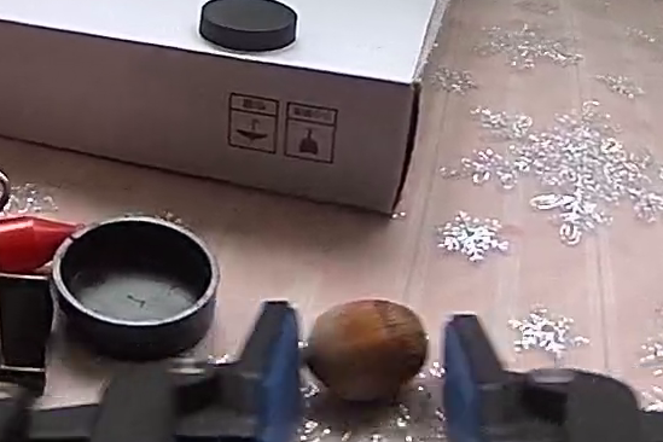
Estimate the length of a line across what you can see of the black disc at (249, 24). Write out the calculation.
Real size ~ 3.2 cm
Edge pixels: (198, 19), (296, 29)
Apparent size = sqrt((296 - 198)**2 + (29 - 19)**2) = 99 px
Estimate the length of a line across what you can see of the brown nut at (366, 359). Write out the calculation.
Real size ~ 2.0 cm
Edge pixels: (366, 298), (366, 406)
Apparent size = 406 - 298 = 108 px
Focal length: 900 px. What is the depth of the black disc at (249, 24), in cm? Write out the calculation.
Depth = focal length * real size / apparent size = 900 * 3.2 / 99 = 29.1 cm
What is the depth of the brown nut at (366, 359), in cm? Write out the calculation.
Depth = focal length * real size / apparent size = 900 * 2.0 / 108 = 16.7 cm
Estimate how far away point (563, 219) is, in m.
0.226
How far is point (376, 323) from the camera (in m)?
0.159
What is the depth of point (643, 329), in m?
0.189
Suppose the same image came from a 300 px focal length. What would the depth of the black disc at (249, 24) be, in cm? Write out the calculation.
Depth = focal length * real size / apparent size = 300 * 3.2 / 99 = 9.7 cm
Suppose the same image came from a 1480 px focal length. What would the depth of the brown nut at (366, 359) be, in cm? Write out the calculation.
Depth = focal length * real size / apparent size = 1480 * 2.0 / 108 = 27.4 cm
